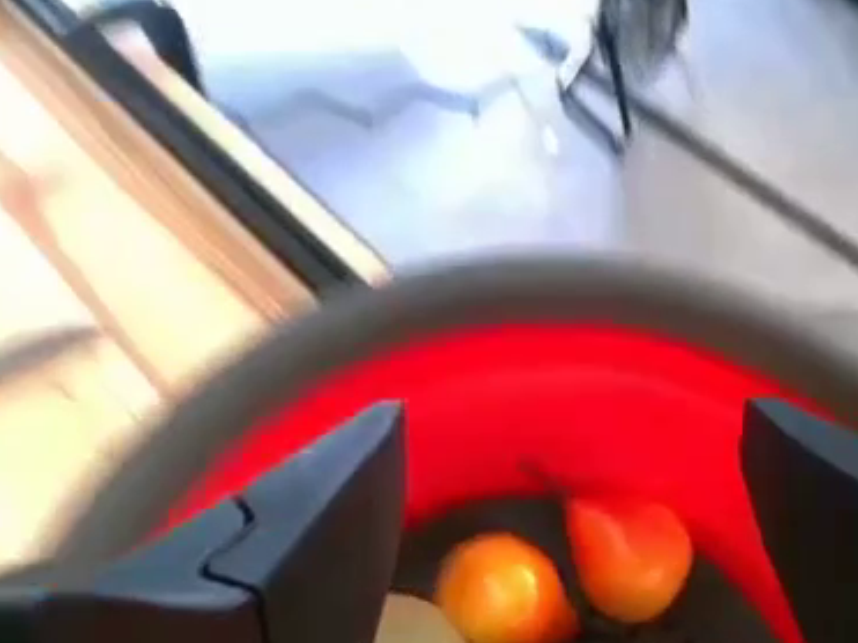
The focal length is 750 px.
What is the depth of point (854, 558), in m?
0.077
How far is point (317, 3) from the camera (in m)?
2.063
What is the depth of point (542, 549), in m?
0.191
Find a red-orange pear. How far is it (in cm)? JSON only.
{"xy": [627, 530], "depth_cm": 18.8}
